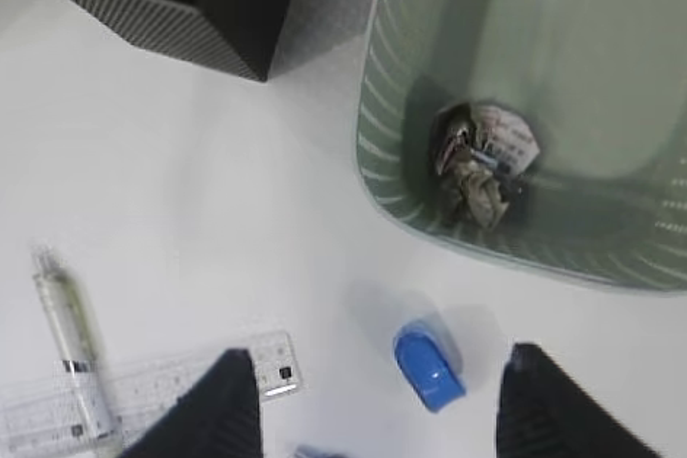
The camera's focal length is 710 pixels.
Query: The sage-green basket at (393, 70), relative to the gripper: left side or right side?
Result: Right.
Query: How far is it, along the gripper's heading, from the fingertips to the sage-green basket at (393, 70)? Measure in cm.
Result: 21.0 cm.
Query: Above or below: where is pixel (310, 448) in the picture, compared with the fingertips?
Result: Below.
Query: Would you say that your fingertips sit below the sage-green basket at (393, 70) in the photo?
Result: Yes.
